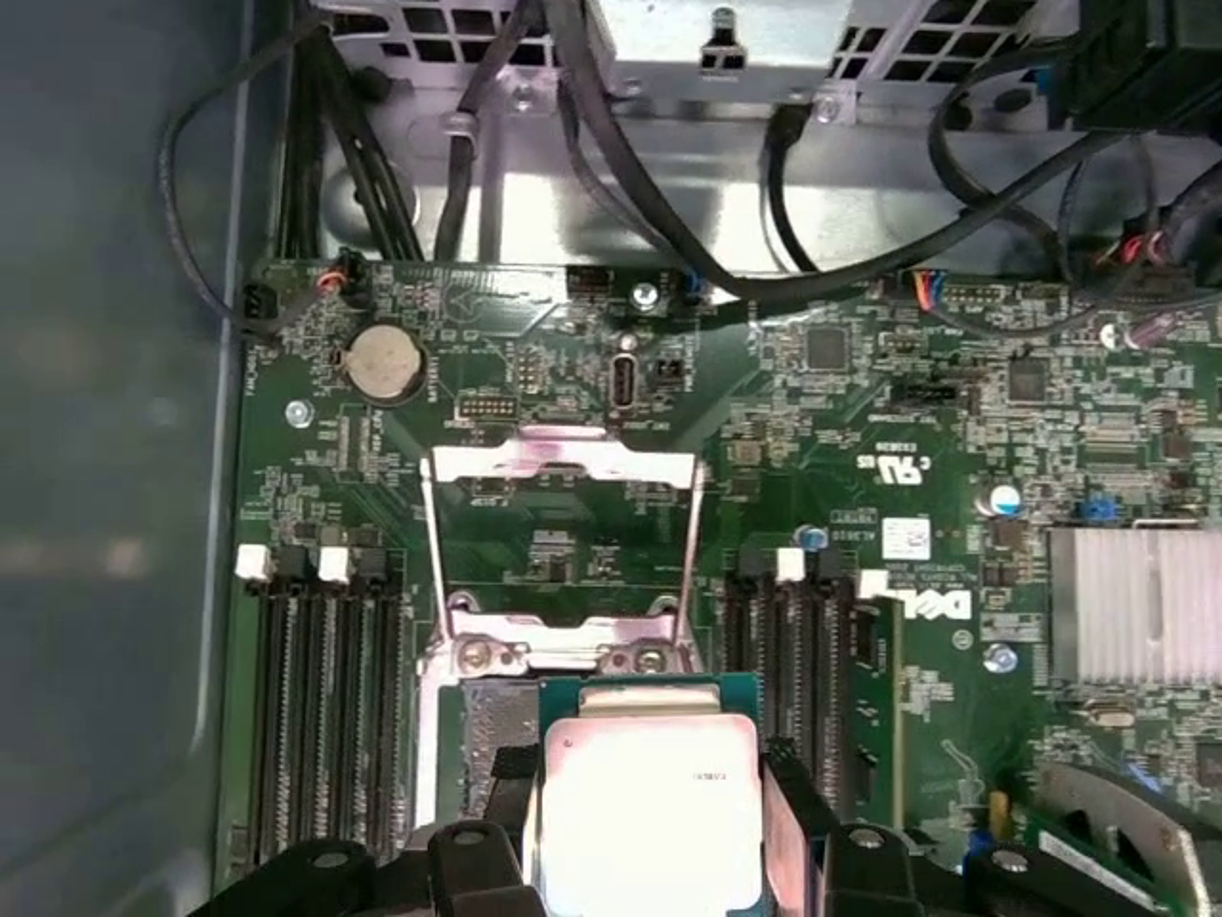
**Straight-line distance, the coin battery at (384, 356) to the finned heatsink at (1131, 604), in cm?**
About 21.1 cm.

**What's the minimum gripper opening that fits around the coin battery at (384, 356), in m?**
Roughly 0.023 m.

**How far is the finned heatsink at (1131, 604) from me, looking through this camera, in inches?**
It's roughly 7.9 in from the lens.

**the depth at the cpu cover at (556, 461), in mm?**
It's about 208 mm away.

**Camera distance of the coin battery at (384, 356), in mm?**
205 mm, roughly.

